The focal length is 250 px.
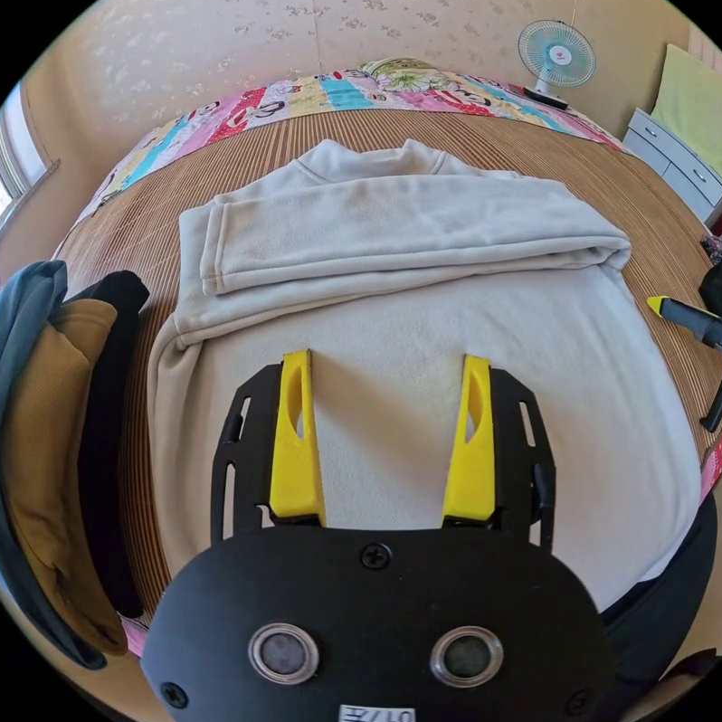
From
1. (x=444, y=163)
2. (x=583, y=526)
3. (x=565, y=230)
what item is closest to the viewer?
(x=583, y=526)

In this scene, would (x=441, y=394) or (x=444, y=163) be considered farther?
(x=444, y=163)

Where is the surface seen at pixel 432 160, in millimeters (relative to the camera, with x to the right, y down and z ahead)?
(107, -321, 322)

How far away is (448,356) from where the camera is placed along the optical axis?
202mm

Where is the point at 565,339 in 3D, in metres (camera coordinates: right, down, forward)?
(0.199, -0.021, 0.200)

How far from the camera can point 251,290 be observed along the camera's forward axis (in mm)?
225

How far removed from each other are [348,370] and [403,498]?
106mm

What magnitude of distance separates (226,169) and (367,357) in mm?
522

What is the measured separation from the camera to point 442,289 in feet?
0.749

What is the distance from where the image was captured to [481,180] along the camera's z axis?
266 mm

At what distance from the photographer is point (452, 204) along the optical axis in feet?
0.823

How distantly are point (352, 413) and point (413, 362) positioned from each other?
63 millimetres

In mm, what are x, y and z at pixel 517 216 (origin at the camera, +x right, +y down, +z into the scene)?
(175, -167, 229)

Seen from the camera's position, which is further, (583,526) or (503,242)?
(503,242)

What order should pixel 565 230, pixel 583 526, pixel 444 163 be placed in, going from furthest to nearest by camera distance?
pixel 444 163 > pixel 565 230 > pixel 583 526

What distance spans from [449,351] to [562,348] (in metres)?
0.119

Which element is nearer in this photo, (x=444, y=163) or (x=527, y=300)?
(x=527, y=300)

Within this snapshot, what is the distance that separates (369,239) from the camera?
0.751 feet

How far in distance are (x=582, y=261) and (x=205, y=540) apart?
476 mm

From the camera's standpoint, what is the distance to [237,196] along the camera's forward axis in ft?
1.011

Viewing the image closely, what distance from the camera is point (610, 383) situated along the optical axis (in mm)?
177

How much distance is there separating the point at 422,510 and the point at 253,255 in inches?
10.52

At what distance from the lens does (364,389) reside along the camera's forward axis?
0.648 ft
